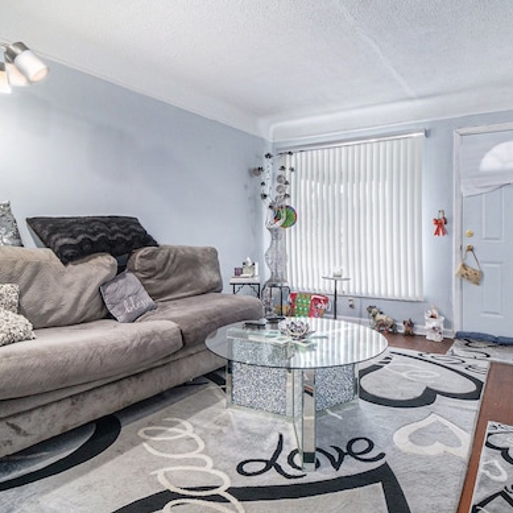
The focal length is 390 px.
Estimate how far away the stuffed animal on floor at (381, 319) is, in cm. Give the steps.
Endpoints: (366, 309), (396, 330)
True size ≈ 41.5 cm
Apparent size = √((396 - 366)² + (330 - 309)²) = 37 px
Distance = focal length × true size / apparent size = 390 × 41.5 / 37 = 437.4 cm
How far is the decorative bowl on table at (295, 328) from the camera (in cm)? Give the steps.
Endpoints: (279, 329), (312, 331)
True size ≈ 21.5 cm
Apparent size = √((312 - 279)² + (331 - 329)²) = 33 px
Distance = focal length × true size / apparent size = 390 × 21.5 / 33 = 254.1 cm
